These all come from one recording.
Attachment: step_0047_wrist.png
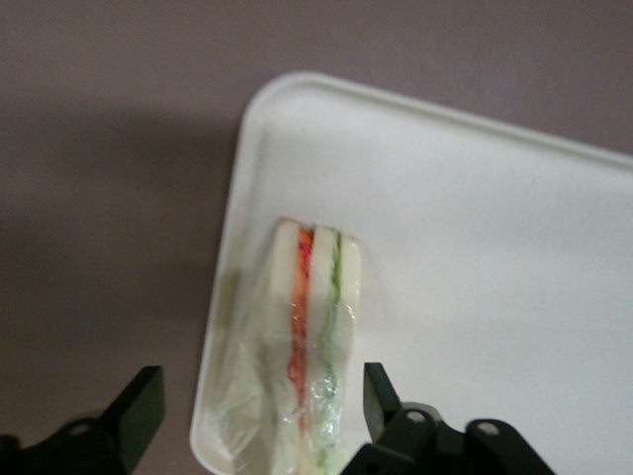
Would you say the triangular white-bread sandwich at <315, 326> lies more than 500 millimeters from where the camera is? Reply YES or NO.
NO
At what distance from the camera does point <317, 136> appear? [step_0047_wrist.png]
around 211 millimeters
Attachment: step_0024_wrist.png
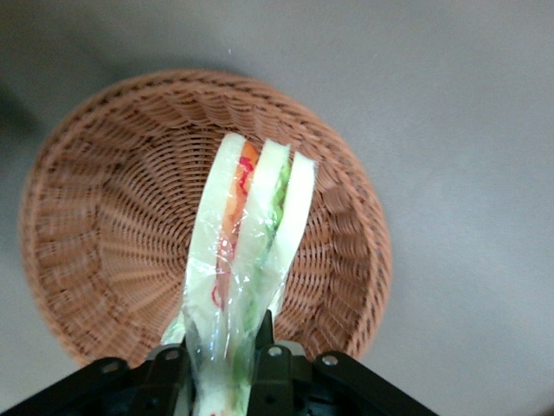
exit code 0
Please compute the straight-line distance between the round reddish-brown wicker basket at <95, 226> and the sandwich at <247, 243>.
around 228 millimeters
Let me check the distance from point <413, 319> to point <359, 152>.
around 164 millimeters
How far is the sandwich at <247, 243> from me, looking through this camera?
around 135 millimeters
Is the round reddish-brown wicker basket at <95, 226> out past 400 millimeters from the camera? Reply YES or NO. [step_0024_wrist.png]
NO
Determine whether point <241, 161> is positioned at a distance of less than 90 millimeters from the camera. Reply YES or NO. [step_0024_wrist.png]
NO
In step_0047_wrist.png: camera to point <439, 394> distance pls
around 261 millimeters
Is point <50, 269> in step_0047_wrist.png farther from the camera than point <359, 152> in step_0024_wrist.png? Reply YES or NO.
NO
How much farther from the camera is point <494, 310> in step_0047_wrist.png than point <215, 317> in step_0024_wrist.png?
117 millimeters
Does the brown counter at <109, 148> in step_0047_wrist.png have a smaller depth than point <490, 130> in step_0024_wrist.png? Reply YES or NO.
YES
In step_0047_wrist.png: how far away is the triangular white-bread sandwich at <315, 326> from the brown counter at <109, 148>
around 149 millimeters
